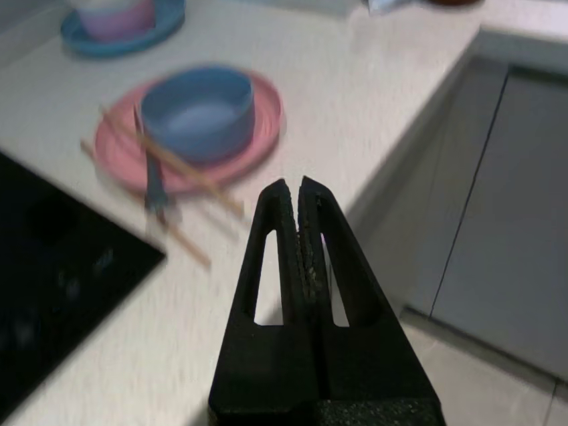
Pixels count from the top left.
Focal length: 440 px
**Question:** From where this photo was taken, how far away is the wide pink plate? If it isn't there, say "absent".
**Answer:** 0.436 m

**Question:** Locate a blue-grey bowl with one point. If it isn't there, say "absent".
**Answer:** (x=197, y=114)

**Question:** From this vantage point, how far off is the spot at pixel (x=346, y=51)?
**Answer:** 0.555 m

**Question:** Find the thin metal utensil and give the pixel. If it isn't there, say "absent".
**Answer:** (x=152, y=179)

